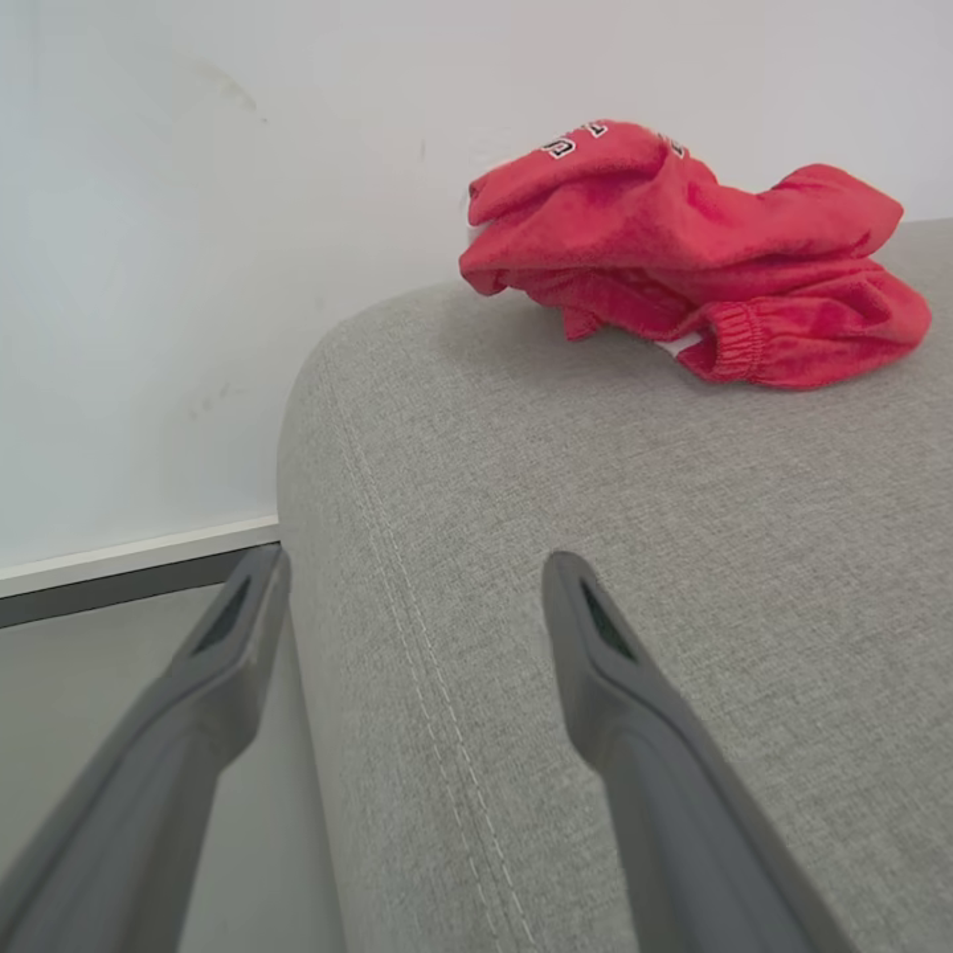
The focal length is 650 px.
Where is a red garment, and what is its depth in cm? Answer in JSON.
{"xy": [690, 258], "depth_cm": 21.4}
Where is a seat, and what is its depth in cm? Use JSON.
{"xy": [904, 635], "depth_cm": 16.5}
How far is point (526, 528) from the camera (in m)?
0.218
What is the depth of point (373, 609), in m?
0.232
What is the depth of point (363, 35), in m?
0.407
